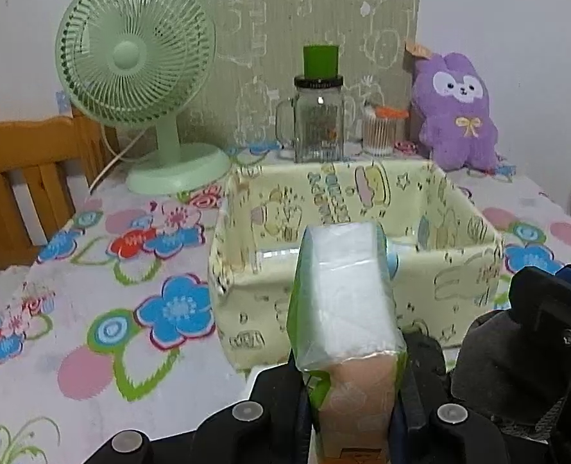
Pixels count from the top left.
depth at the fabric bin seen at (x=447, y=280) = 238 millimetres
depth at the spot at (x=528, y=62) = 612 millimetres
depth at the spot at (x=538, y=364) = 101 millimetres
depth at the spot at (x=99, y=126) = 632 millimetres
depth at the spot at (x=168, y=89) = 452 millimetres
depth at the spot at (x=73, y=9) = 381 millimetres
